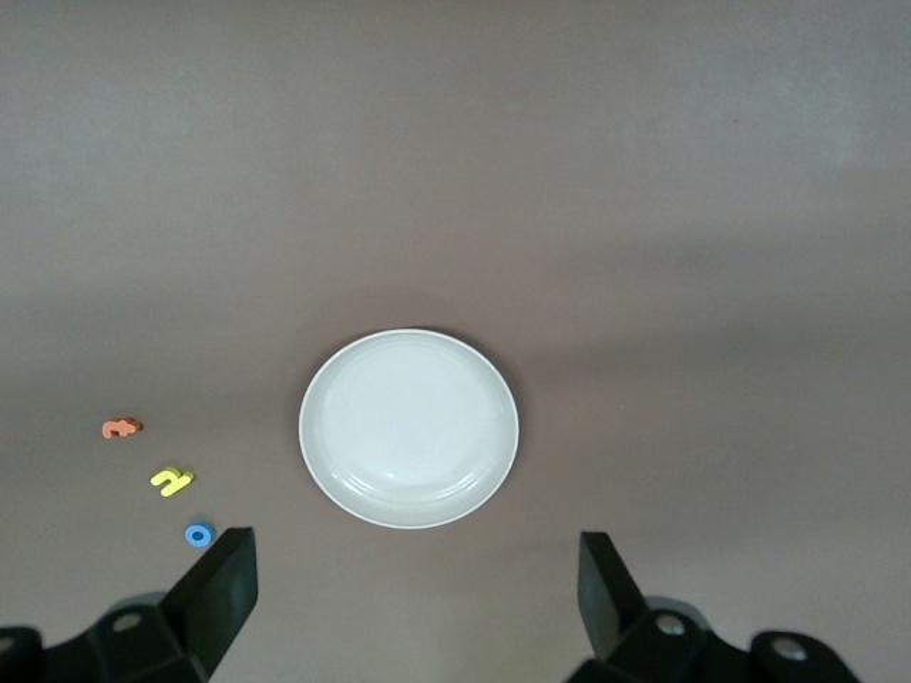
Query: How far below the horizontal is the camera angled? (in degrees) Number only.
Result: 73
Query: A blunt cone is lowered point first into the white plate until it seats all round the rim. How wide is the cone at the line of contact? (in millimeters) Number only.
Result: 187
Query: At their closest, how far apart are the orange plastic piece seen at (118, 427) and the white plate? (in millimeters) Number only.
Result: 151
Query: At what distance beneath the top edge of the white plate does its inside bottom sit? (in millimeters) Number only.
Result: 17
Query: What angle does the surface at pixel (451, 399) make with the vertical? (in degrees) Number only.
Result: 89
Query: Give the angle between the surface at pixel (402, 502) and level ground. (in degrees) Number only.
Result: 20
